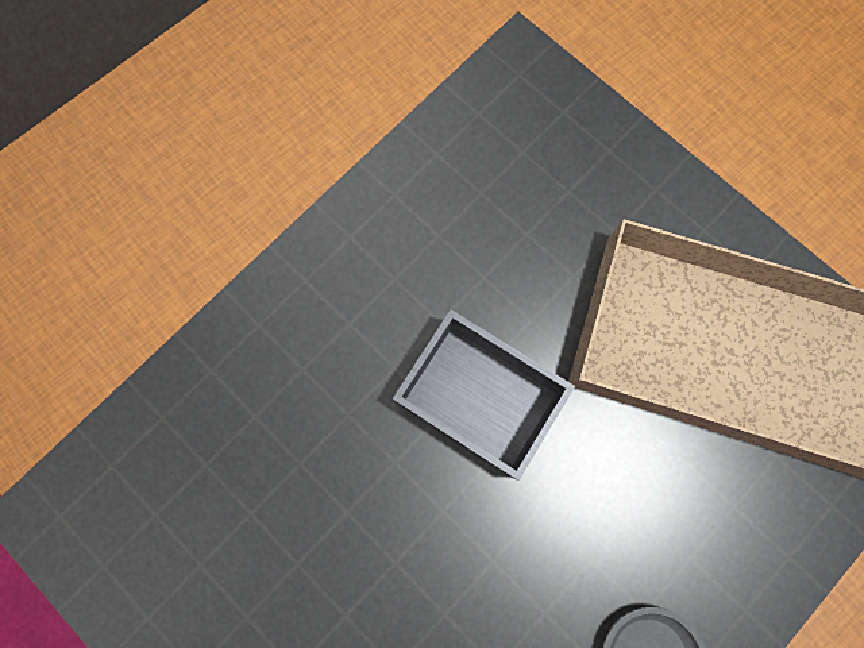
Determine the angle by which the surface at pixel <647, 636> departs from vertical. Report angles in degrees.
~90 deg
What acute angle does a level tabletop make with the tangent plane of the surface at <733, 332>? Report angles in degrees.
~0 deg
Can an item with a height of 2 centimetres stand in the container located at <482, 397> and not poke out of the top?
yes
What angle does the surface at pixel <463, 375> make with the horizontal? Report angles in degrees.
~0 deg
